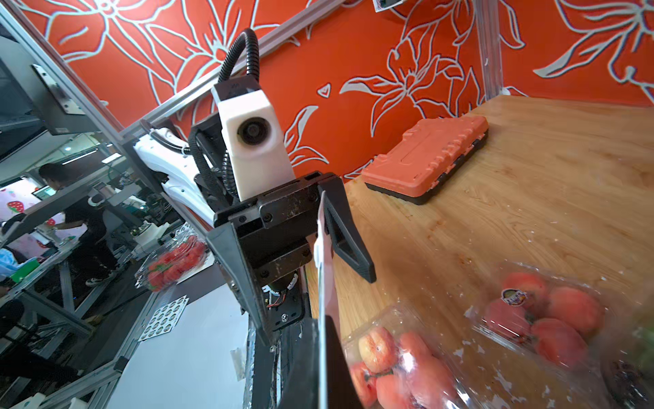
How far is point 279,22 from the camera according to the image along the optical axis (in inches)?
22.98

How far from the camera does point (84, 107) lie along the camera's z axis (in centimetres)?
57.0

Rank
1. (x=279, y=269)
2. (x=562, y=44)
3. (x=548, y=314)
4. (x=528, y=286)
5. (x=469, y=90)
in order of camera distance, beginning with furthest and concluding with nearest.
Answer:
1. (x=469, y=90)
2. (x=562, y=44)
3. (x=528, y=286)
4. (x=548, y=314)
5. (x=279, y=269)

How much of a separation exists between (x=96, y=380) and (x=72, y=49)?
74.3 cm

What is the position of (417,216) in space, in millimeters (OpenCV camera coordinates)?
(208, 34, 486)

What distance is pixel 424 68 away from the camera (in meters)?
0.690

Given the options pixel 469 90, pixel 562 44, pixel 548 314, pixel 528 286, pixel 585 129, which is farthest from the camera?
pixel 469 90

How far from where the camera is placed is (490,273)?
1.098ft

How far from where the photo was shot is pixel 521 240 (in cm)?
34.8

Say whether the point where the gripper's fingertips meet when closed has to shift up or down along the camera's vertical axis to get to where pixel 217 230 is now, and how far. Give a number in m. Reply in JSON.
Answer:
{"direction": "up", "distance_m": 0.031}

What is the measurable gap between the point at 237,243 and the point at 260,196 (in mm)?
49

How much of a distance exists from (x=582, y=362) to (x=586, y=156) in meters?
0.369

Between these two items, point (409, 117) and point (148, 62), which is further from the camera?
point (409, 117)

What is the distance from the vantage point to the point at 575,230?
322 millimetres

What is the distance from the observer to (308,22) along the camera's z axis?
57.8cm

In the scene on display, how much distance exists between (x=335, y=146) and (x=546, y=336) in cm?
61.7

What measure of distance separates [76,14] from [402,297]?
2.887 feet

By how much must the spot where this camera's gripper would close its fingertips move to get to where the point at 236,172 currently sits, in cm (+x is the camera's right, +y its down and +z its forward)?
(-6.9, -7.1, 9.1)

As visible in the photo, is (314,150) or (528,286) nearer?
(528,286)

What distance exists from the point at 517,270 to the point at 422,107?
0.584 meters

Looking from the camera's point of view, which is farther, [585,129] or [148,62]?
[148,62]

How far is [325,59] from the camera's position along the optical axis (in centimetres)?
63.8

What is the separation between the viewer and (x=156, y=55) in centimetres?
56.8

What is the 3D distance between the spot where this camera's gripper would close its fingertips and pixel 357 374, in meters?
0.232

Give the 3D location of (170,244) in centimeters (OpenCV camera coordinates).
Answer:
(-54.4, 15.4, 83.4)

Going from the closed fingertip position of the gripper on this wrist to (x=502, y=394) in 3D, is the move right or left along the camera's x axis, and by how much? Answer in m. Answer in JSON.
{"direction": "right", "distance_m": 0.192}

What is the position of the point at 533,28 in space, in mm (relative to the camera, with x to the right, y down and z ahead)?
(527, -392, 562)
